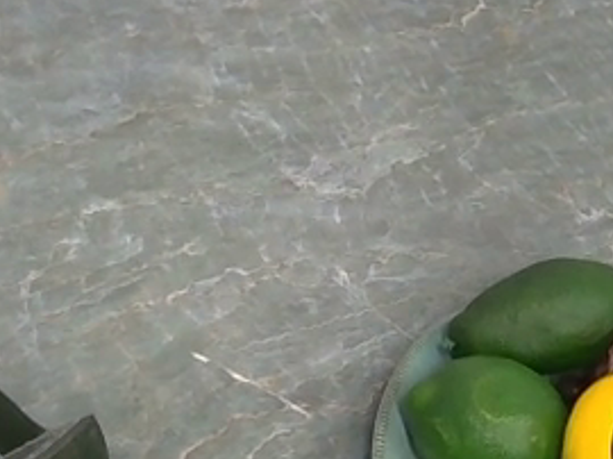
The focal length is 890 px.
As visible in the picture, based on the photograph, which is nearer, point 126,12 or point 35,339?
point 35,339

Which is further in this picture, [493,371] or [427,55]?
[427,55]

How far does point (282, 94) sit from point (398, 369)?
0.20 meters

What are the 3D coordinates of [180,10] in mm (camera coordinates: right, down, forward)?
(-78, -136, 581)

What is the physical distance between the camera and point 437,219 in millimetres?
543

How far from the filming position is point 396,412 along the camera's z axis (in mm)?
433

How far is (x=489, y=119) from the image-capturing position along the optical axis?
0.61 meters

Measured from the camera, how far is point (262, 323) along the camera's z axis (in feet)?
1.53

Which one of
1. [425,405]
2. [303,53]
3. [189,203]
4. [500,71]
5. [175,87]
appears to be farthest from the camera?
[500,71]

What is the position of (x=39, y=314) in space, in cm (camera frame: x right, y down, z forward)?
(-12.8, 4.2, 43.7)

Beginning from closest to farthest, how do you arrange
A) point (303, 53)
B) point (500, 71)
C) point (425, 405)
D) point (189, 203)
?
point (425, 405), point (189, 203), point (303, 53), point (500, 71)

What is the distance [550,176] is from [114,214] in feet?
0.95

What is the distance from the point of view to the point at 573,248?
1.843 feet

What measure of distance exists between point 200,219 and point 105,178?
5.5 cm

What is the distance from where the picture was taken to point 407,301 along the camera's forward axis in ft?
1.65

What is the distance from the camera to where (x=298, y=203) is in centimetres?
52.0

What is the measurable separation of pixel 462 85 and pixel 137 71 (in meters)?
0.22

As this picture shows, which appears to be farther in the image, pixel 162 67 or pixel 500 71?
pixel 500 71

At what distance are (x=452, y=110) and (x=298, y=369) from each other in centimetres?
23.3

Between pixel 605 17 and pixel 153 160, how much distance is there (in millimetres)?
404

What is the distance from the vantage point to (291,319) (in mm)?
474

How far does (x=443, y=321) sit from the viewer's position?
0.48m

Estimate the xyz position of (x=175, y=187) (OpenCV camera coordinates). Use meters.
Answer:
(-0.071, -0.022, 0.503)
